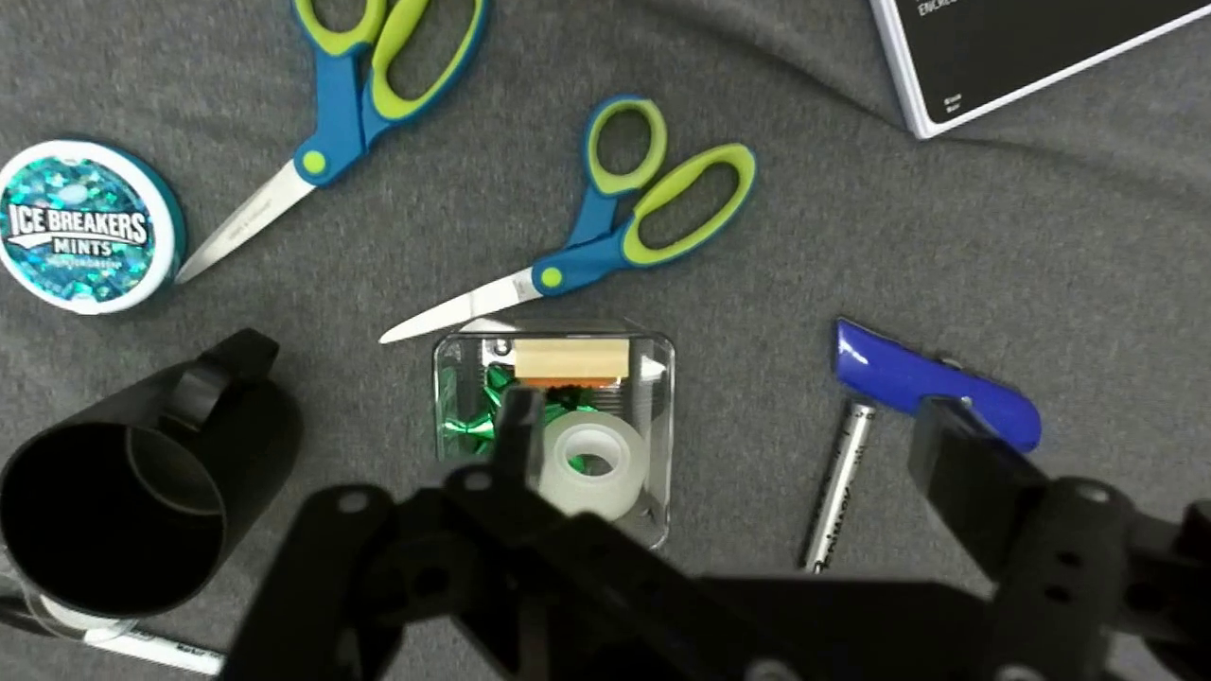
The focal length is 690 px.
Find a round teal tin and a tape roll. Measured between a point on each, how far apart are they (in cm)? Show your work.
Round teal tin: at (90, 211), depth ≈ 31.1 cm
Tape roll: at (587, 433), depth ≈ 33.4 cm
Gap in the image plane ≈ 24.4 cm
Depth gap = 33.4 - 31.1 = 2.3 cm
Straight-line distance = √(gap in the image plane² + depth gap²) = √(24.4² + 2.3²) = 24.5 cm
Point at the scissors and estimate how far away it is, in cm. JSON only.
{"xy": [355, 114], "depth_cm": 31.8}
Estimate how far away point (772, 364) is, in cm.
37.4
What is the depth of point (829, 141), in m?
0.348
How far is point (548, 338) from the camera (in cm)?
30.8
